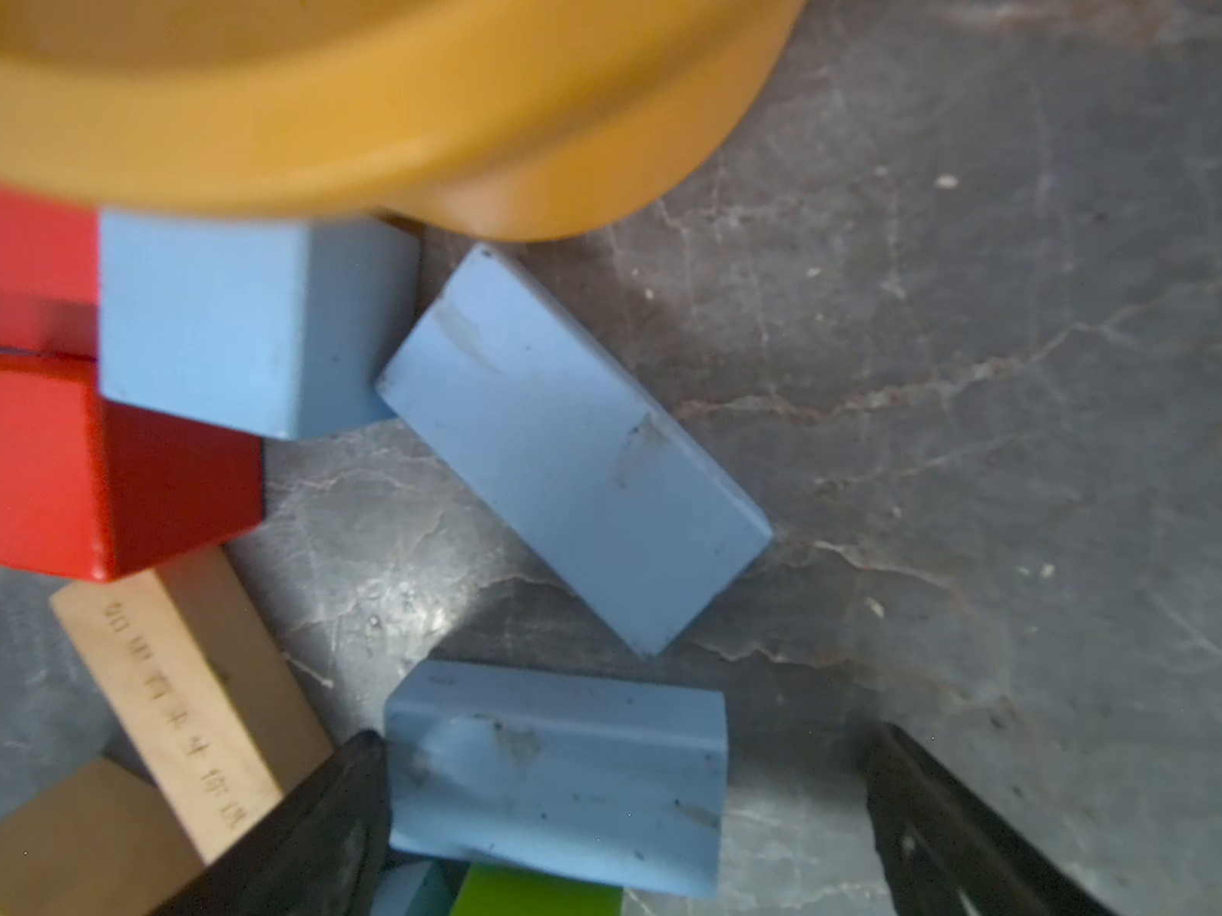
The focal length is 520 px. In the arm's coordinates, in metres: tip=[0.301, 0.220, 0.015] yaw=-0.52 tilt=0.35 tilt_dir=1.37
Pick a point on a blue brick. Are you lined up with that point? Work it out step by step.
Blue brick: pixel (557, 790)
Spot straight below the gripper: (629, 752)
Error right in the picture ≈ -0.012 m
Error up in the picture ≈ -0.001 m
Picture right, in the arm's axes = (cos(yaw), sin(yaw)) = (cos(-0.52), sin(-0.52)) = (0.868, -0.497)
Picture up, in the arm's axes = (-sin(yaw), cos(yaw)) = (0.497, 0.868)
Move = error right × picture right + error up × picture up = -0.012 × (0.868, -0.497) + (-0.001) × (0.497, 0.868) = (-0.011, 0.005) m
New position = tip + move = (0.301, 0.220) + (-0.011, 0.005) = (0.290, 0.225) m
Distance to move = √((-0.011)² + 0.005²) = 0.012 m
Lined up (within 0.02 m)? 0.012 < 0.02, so yes
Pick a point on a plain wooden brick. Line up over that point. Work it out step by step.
Plain wooden brick: pixel (176, 717)
Spot straight below the gripper: (629, 752)
Error right in the picture ≈ -0.085 m
Error up in the picture ≈ 0.004 m
Picture right, in the arm's axes = (cos(yaw), sin(yaw)) = (cos(-0.52), sin(-0.52)) = (0.868, -0.497)
Picture up, in the arm's axes = (-sin(yaw), cos(yaw)) = (0.497, 0.868)
Move = error right × picture right + error up × picture up = -0.085 × (0.868, -0.497) + 0.004 × (0.497, 0.868) = (-0.072, 0.046) m
New position = tip + move = (0.301, 0.220) + (-0.072, 0.046) = (0.229, 0.266) m
Distance to move = √((-0.072)² + 0.046²) = 0.085 m
Lined up before the move (within 0.02 m)? 0.085 ≥ 0.02, so no
